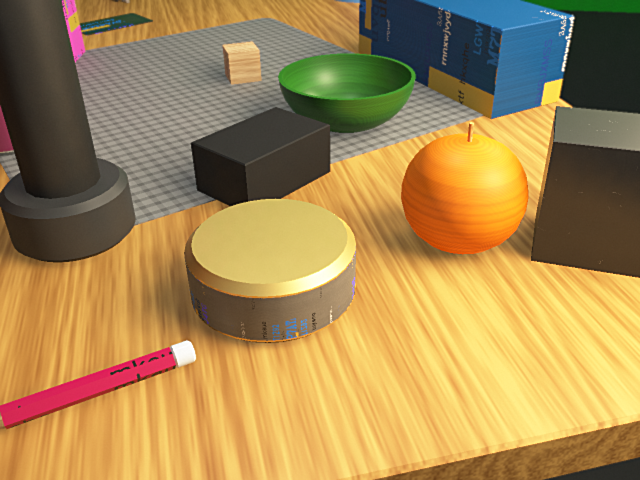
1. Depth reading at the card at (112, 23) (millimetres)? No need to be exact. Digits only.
795
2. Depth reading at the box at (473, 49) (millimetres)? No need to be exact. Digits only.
528
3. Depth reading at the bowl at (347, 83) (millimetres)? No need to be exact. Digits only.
559
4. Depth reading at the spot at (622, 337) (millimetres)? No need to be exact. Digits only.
314
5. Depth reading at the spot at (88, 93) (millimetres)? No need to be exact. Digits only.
597
